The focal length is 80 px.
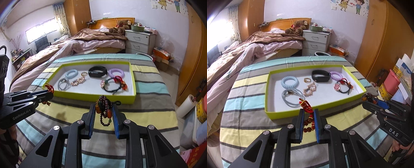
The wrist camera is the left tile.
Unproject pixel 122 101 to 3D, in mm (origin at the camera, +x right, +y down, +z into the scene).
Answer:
(45, 33, 172)

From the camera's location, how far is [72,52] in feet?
2.439

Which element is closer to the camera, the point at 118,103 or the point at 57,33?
the point at 118,103

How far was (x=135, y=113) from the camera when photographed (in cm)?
16.0

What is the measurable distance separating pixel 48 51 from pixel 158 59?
6.077ft

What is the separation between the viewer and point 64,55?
0.660 m

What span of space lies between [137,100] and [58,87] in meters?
0.251

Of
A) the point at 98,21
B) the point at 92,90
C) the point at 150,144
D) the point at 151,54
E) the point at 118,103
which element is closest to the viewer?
the point at 150,144

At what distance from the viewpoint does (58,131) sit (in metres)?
0.058

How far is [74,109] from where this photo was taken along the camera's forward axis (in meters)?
0.184

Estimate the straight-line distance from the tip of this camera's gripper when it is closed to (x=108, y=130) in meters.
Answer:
0.053

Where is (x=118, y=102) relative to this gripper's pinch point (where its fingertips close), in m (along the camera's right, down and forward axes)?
(0.028, -0.007, 0.012)

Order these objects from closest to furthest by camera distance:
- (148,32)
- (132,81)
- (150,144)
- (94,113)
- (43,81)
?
1. (150,144)
2. (94,113)
3. (132,81)
4. (43,81)
5. (148,32)

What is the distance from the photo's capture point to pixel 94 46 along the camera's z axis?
87.0 centimetres

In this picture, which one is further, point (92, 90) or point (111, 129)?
point (92, 90)

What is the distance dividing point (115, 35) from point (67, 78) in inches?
46.00

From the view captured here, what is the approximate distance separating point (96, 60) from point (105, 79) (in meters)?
0.174

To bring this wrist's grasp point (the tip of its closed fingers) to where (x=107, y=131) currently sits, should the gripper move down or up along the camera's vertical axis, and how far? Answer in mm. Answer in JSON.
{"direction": "down", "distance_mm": 52}

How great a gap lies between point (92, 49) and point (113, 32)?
618mm

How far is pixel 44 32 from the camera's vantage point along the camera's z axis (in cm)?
167.8

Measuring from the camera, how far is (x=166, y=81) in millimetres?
906

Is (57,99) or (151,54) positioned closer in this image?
(57,99)

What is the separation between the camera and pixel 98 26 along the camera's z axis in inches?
67.55

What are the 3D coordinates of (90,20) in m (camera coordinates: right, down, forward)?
(-0.360, -1.889, 1.680)

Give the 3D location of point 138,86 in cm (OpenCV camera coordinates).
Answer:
(10.1, 0.0, 21.4)

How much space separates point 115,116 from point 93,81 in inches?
6.96

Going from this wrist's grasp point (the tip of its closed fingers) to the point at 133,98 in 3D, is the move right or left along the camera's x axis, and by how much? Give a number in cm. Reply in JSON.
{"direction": "right", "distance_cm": 6.5}
